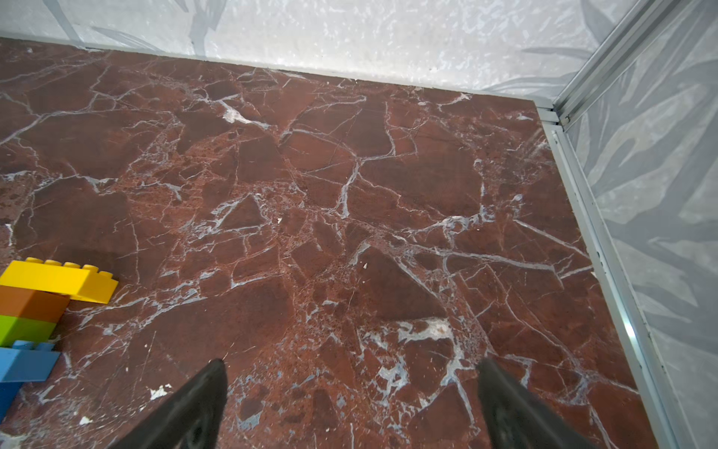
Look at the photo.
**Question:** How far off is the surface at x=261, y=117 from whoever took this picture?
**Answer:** 33.7 cm

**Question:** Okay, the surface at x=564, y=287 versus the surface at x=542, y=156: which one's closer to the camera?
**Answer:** the surface at x=564, y=287

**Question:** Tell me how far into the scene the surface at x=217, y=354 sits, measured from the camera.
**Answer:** 21.3 cm

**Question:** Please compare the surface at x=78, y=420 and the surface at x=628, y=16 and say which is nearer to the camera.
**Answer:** the surface at x=78, y=420

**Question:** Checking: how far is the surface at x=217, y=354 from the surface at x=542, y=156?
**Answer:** 43.4 cm

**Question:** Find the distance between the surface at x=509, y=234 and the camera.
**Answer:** 28.3 cm

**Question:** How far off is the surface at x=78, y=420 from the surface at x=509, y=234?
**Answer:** 41.4 cm

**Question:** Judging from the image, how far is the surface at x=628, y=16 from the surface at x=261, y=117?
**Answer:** 49.3 cm

